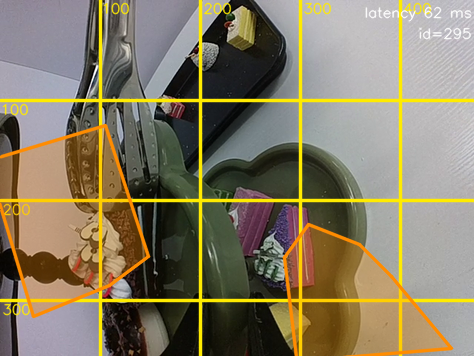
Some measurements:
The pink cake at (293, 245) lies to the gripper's right.
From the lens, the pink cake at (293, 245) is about 20 cm away.
